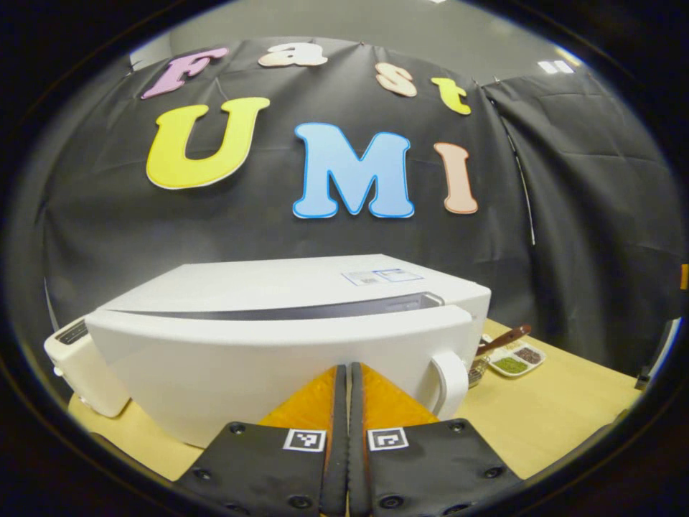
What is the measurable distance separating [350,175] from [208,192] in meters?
0.383

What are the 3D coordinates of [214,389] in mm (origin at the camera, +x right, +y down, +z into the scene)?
(-98, 111, 125)

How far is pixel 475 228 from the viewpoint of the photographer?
2.428 ft

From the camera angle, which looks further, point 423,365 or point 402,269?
point 402,269

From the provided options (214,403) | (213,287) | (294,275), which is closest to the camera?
(214,403)

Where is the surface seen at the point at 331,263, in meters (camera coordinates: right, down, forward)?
(-0.022, 0.010, 0.377)

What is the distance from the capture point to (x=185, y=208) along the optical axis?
456mm

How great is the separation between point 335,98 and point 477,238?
74.3cm

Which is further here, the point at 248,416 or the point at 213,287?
the point at 213,287

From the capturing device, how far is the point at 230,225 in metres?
0.509

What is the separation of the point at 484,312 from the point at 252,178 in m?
0.573

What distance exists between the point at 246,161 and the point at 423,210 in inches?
21.36

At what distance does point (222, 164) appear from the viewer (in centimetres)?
47.6

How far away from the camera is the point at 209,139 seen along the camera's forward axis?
1.506 ft

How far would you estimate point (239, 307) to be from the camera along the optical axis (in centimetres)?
17.7

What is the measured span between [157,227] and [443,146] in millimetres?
960

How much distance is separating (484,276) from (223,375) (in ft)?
2.848

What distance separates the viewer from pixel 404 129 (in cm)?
65.3

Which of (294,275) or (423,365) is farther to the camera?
(294,275)

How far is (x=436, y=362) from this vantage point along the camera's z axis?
0.483 feet

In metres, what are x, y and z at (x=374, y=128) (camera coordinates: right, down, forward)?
(0.092, -0.467, 0.617)

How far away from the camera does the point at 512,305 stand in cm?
78.6

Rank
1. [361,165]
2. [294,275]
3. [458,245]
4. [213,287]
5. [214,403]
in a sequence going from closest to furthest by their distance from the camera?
1. [214,403]
2. [213,287]
3. [294,275]
4. [361,165]
5. [458,245]
